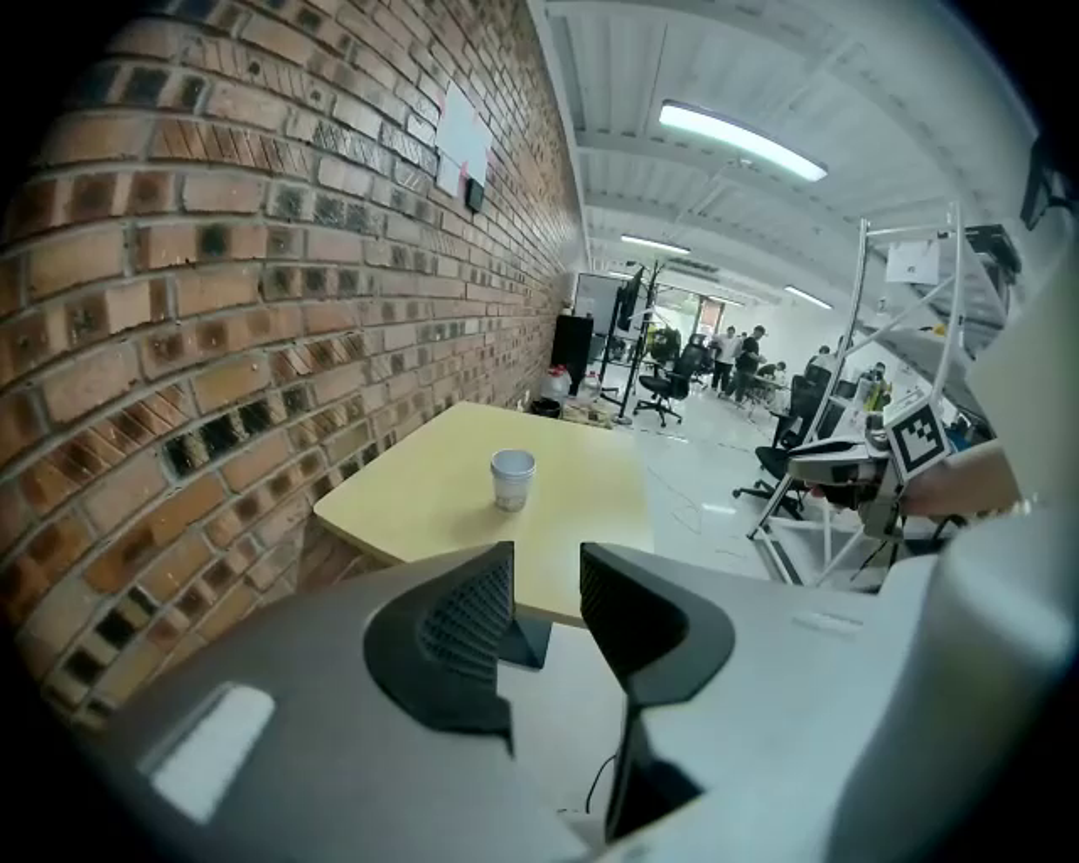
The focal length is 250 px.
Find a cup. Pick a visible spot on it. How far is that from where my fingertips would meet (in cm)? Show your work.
Where the fingertips would meet: at (560, 538), depth ≈ 11.0 cm
Cup: at (508, 477), depth ≈ 39.4 cm
Forward = object depth - fingertip depth = 39.4 - 11.0 = 28.4 cm
Right of the fingertips ≈ -6.3 cm
Down from the fingertips ≈ 3.6 cm
Distance = √(forward² + right² + down²) = √(28.4² + (-6.3)² + 3.6²) = 29.3 cm
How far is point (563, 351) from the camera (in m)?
2.811
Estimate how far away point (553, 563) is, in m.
0.359
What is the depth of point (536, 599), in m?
0.302
